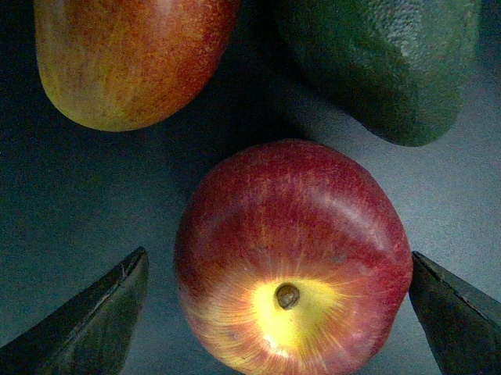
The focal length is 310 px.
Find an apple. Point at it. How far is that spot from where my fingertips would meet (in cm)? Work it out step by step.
Where the fingertips would meet: at (275, 261), depth ≈ 10.0 cm
Apple: at (293, 253), depth ≈ 7.9 cm
Forward = object depth − fingertip depth = 7.9 − 10.0 = -2.1 cm
Right of the fingertips ≈ 0.3 cm
Down from the fingertips ≈ -0.7 cm
Total distance = √(forward² + right² + down²) = √((-2.1)² + 0.3² + (-0.7)²) = 2.2 cm
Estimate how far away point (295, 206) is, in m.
0.079
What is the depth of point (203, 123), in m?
0.139
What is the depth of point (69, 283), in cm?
16.0
